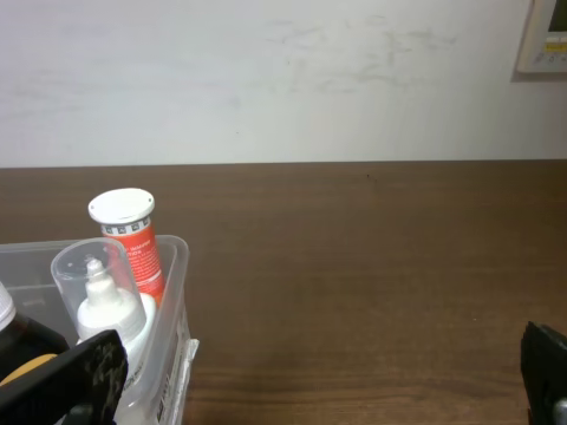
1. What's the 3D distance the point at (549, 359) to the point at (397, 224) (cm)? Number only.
39.4
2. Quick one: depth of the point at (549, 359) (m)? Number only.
0.073
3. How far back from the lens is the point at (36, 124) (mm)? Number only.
602
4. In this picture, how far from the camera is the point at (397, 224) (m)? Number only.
0.458
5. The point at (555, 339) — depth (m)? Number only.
0.074
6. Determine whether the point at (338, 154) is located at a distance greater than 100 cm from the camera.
No
